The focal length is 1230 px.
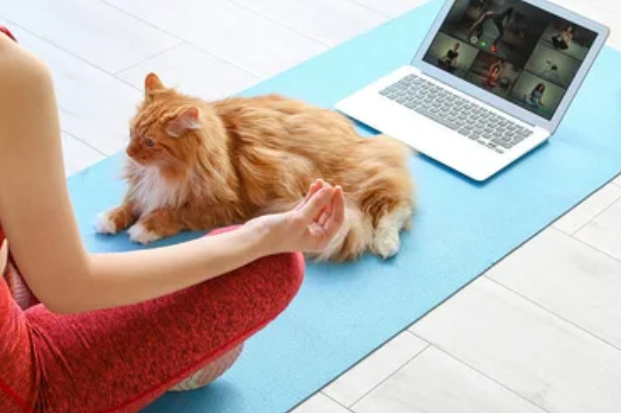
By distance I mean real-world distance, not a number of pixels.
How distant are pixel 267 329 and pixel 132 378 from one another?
0.46 metres

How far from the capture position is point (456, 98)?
2.61m

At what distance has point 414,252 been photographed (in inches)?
88.0

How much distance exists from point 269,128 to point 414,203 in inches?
13.0

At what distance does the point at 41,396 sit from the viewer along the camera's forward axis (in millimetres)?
1573

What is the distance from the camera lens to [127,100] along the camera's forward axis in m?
2.58

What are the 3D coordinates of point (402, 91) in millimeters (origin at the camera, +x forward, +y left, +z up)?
(2625, -195, 243)

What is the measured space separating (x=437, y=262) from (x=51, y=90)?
1055 mm

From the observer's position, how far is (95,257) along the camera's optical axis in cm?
148

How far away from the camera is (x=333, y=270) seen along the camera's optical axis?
217 centimetres

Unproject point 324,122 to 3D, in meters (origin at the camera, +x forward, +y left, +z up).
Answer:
(2.27, -0.03, 0.15)

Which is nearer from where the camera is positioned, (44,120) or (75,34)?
(44,120)

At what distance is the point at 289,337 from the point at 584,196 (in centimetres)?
76

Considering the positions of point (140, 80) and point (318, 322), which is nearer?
point (318, 322)

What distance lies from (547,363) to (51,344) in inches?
33.5

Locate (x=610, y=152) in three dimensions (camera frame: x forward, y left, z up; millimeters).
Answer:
(2575, -619, 112)

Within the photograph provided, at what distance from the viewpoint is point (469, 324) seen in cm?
209

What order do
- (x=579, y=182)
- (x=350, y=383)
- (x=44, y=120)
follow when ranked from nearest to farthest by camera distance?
(x=44, y=120)
(x=350, y=383)
(x=579, y=182)

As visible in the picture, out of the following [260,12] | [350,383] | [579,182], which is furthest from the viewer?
[260,12]

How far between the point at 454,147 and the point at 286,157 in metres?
0.48

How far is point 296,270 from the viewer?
169cm

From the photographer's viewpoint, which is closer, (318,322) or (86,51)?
(318,322)

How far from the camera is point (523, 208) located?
2390 mm
